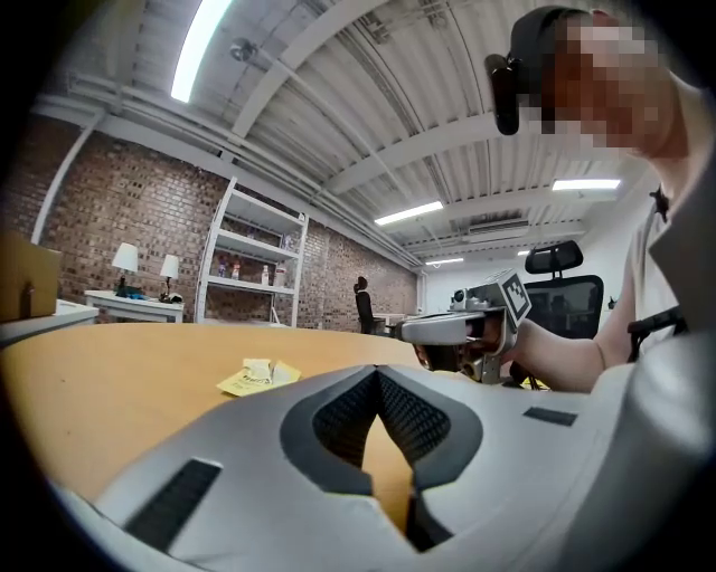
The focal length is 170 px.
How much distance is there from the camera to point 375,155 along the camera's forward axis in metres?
1.76

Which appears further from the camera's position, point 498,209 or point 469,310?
point 498,209

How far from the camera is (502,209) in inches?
101.53

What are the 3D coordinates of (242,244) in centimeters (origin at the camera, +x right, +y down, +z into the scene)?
(-129.8, -39.3, 143.7)

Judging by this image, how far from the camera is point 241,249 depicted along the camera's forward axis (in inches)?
65.80

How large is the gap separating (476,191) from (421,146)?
5.322 ft

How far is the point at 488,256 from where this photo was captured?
4.44 metres

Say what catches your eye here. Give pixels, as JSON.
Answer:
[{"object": "yellow paper packet", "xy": [258, 373]}]

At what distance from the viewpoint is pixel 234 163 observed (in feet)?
5.51

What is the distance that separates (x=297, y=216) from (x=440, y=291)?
449.5 centimetres

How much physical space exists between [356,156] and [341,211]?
99.8 cm

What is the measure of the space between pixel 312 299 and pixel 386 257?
259.9 cm

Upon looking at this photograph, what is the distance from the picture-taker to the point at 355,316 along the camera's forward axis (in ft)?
11.59

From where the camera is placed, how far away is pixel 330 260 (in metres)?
3.10

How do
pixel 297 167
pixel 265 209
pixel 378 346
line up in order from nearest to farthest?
pixel 378 346
pixel 265 209
pixel 297 167

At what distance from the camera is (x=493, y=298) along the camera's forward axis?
0.637ft

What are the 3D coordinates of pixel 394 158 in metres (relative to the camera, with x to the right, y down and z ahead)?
(0.282, -1.600, 1.870)

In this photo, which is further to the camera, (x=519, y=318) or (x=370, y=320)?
(x=370, y=320)
